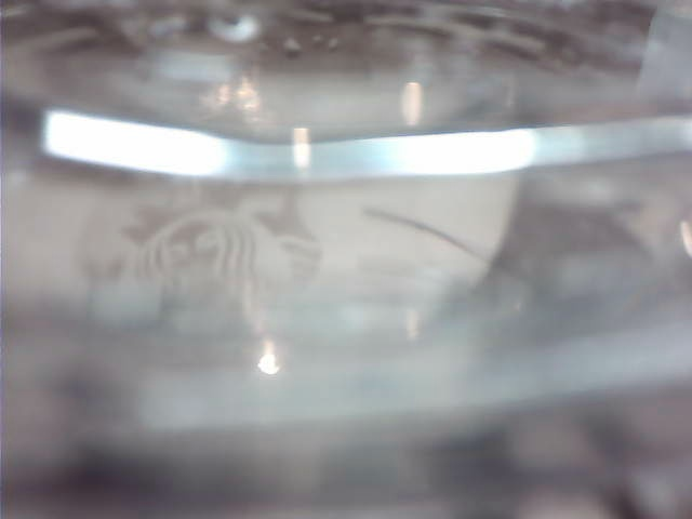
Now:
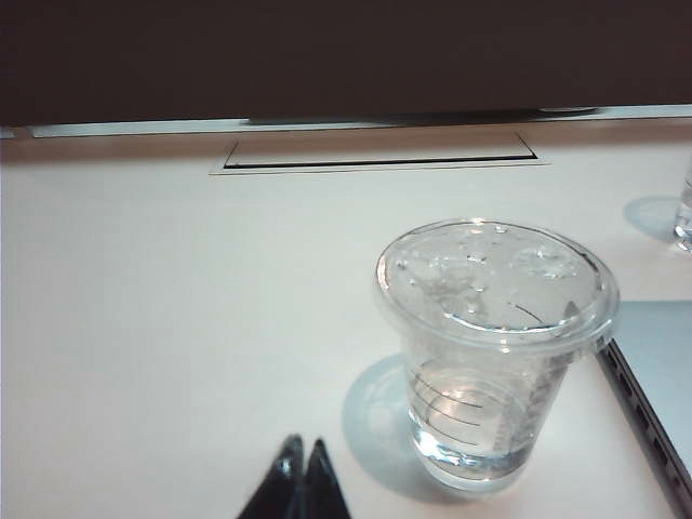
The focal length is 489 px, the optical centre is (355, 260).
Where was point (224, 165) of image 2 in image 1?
out of view
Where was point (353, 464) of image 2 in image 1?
out of view
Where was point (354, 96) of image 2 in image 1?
out of view
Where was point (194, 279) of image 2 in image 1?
out of view
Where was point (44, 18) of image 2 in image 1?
out of view
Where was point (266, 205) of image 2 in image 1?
out of view
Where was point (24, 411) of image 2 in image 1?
out of view
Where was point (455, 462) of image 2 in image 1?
out of view
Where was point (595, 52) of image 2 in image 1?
out of view
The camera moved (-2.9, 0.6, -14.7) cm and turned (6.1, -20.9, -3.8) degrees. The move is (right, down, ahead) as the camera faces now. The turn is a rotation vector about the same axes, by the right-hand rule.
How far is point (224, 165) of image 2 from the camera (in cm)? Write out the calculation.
Match in image 1: out of view, so can't triangulate
Estimated depth ≈ 61.1 cm
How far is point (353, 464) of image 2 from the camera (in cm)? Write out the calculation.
Match in image 1: out of view, so can't triangulate
Estimated depth ≈ 25.2 cm
